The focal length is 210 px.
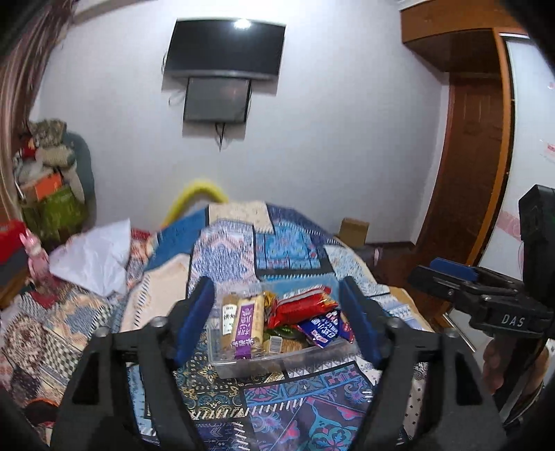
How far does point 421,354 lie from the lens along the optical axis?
0.06 meters

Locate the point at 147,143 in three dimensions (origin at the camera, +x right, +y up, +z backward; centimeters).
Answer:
(-87.0, 53.7, -115.1)

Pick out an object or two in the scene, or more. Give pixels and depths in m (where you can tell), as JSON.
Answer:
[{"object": "mounted TV", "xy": [225, 49], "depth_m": 0.946}, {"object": "white wall", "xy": [330, 139], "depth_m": 1.424}, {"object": "wooden door", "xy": [472, 156]}]

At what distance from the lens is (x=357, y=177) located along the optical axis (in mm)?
1605

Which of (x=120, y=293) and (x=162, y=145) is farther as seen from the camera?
(x=162, y=145)

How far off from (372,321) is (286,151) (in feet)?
4.67

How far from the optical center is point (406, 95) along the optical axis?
1369 millimetres

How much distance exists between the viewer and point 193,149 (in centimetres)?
125.5

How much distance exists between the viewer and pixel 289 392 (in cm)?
25.0

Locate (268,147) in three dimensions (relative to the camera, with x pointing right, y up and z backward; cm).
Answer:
(-6.5, 51.2, -136.2)

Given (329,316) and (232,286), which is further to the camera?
(232,286)

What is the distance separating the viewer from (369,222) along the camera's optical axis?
72.11 inches

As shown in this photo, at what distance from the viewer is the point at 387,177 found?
1.67 meters

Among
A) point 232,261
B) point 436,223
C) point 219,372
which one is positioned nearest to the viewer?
point 219,372

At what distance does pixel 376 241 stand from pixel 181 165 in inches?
72.48

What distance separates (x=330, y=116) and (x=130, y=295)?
1.52 meters

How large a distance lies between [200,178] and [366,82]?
143.0 cm

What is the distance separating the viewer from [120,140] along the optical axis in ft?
3.55
